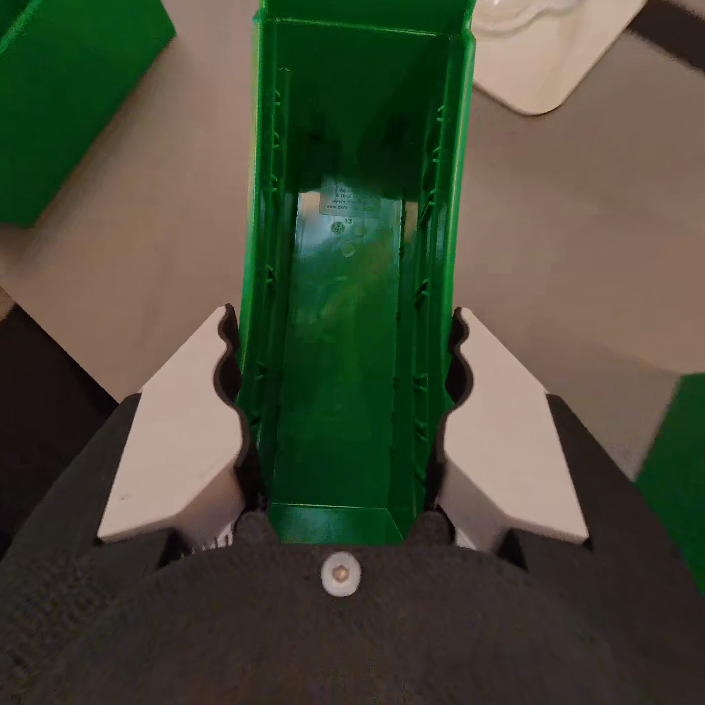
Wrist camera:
### What's the depth to the point at (10, 201), in centimetres? Just the number.
31.3

### What's the depth to the point at (557, 648), in centimetres? Just the number.
4.5

### What's the depth to the point at (330, 412), in centimetres? Just the number.
21.6

### What's the depth to the point at (631, 593), in centimetres? Just the number.
5.4

### What's the depth to the point at (138, 131), in centimetres? Just the number.
34.4

### What's the depth to the point at (56, 116), in centimetres? Just the number.
30.1

